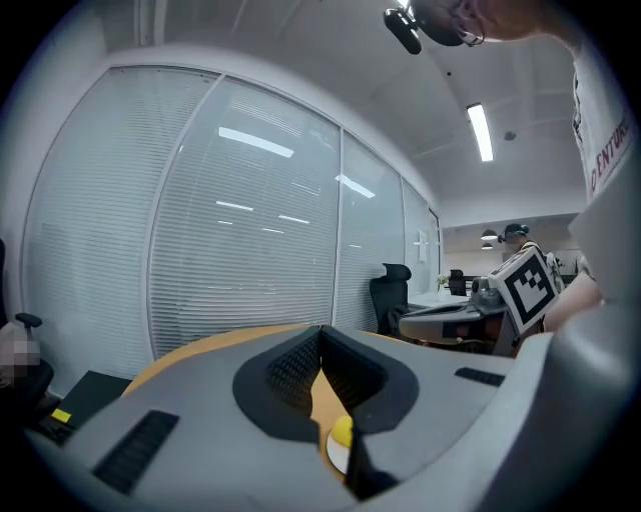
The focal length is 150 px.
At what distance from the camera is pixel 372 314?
51.01 inches

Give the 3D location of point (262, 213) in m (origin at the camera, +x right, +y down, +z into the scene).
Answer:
(-0.316, -0.224, 0.799)

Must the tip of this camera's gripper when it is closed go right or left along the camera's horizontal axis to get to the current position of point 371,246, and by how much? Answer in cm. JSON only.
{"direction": "right", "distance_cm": 45.4}

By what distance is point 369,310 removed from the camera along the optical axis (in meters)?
1.270

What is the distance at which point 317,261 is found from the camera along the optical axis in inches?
38.99

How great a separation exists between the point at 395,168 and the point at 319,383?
7.356ft

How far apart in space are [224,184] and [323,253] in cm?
72.0

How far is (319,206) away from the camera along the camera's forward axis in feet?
3.336

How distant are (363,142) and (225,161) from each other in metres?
1.357

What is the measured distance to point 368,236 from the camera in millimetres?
1296

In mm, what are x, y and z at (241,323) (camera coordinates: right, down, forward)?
(-409, 370, 704)

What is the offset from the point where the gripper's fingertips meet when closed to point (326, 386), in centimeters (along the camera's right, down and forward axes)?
(1.0, 31.7, 22.9)

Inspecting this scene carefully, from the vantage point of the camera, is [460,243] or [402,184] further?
[460,243]

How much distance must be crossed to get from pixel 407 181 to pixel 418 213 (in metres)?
0.529

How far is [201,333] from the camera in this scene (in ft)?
1.912

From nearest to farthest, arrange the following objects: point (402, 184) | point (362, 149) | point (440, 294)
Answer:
point (362, 149) → point (440, 294) → point (402, 184)

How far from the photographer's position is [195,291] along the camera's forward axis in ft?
1.938

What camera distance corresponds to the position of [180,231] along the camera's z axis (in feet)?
1.841

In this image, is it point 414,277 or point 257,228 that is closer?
point 257,228

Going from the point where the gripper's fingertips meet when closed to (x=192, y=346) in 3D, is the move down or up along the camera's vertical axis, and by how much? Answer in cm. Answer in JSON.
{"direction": "down", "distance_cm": 31.1}

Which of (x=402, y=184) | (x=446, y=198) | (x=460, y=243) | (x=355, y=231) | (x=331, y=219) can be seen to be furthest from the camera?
(x=460, y=243)

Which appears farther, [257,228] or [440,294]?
[440,294]

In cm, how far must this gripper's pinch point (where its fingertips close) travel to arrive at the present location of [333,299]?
97.8

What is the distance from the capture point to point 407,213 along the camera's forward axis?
1821mm

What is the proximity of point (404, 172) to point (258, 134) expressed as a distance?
2.022 meters

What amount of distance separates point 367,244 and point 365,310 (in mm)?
579

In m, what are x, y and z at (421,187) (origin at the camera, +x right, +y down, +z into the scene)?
(1.810, -1.183, 2.277)
